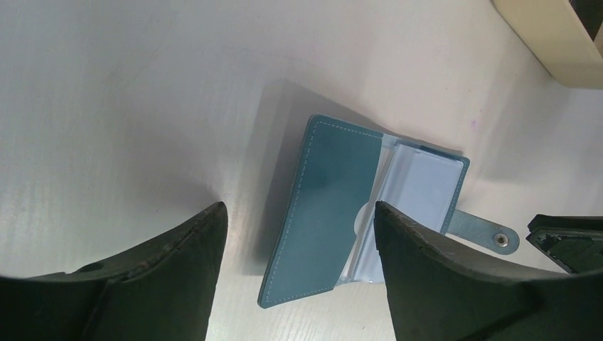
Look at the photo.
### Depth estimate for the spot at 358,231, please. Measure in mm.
191

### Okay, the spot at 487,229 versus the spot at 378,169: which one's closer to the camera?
spot at 378,169

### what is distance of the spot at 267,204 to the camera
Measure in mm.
165

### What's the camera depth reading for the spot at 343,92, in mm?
168

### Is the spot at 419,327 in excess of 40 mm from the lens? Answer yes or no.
yes

